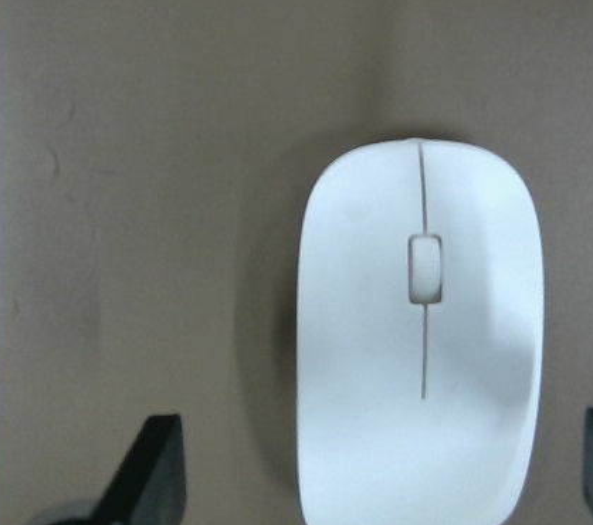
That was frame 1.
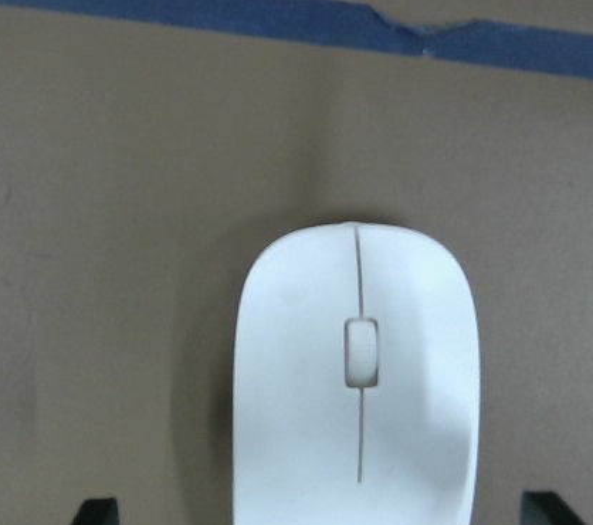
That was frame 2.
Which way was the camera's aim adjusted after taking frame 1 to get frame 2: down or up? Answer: up
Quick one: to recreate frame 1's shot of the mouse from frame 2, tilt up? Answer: no
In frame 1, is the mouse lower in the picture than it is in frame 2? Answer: no
